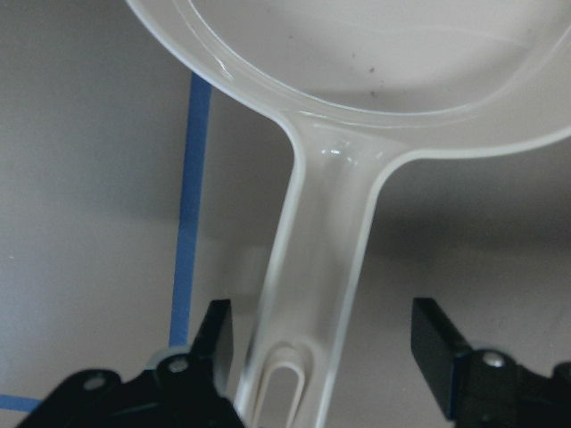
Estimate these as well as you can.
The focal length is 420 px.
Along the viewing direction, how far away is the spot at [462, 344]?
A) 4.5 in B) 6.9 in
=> A
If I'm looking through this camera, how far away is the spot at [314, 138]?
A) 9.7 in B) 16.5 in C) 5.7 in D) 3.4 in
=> C
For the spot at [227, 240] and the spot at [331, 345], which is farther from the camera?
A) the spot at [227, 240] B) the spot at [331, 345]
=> A
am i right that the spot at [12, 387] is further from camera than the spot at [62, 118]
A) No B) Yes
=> B
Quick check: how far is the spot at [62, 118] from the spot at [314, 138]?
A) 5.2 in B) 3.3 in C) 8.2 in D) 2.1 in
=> A
